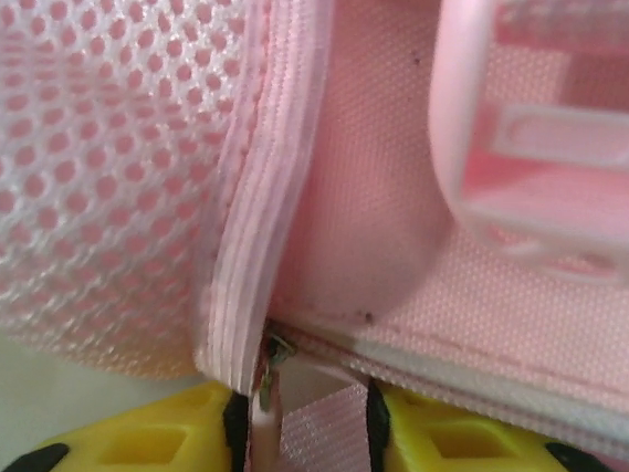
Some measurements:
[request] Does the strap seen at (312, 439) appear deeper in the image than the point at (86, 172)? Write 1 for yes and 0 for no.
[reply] 1
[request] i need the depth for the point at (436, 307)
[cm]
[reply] Around 6.6 centimetres.
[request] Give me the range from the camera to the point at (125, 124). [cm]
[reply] Around 6.2 centimetres.
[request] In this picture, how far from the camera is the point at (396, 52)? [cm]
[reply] Around 6.0 centimetres.
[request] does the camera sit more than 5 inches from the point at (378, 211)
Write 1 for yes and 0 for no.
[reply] 0
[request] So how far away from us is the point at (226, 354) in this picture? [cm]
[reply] Around 7.3 centimetres.
